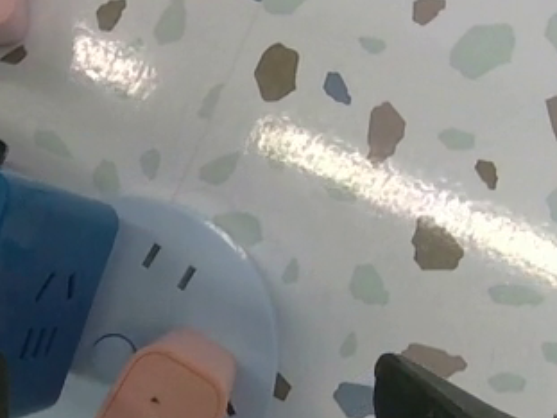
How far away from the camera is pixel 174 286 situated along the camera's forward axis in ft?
0.722

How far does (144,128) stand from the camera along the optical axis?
0.794 ft

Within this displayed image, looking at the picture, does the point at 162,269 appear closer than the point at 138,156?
Yes

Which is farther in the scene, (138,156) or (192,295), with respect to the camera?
(138,156)

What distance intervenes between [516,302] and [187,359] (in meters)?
0.123

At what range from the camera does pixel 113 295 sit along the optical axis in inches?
8.54

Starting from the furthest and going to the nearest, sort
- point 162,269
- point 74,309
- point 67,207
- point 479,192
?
point 479,192, point 162,269, point 74,309, point 67,207

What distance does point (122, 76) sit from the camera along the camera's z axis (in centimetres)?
24.3

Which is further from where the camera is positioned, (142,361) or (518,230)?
(518,230)

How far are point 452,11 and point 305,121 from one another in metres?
0.058

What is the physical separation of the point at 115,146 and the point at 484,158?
122mm

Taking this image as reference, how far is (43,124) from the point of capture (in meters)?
0.242

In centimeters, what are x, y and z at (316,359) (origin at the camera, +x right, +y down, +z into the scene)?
(1.3, 5.1, 23.8)

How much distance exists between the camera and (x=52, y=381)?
0.594 ft

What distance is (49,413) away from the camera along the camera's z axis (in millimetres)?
216

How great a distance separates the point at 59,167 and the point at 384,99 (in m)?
0.112

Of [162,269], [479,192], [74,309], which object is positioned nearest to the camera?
[74,309]

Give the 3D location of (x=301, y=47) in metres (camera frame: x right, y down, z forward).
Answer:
(0.007, -0.053, 0.243)

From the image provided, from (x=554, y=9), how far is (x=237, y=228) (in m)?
0.123

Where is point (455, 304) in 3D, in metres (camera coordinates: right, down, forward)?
(0.058, 0.032, 0.239)

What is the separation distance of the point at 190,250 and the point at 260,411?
0.185 feet

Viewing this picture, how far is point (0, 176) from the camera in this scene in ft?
0.441

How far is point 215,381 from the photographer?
16.6 centimetres
